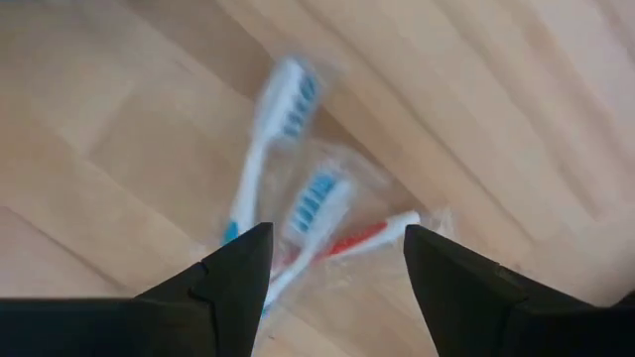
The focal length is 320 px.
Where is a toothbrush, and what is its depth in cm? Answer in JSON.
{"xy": [288, 103], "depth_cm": 13.8}
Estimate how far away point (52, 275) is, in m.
0.165
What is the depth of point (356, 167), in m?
0.161
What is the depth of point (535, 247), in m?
0.178
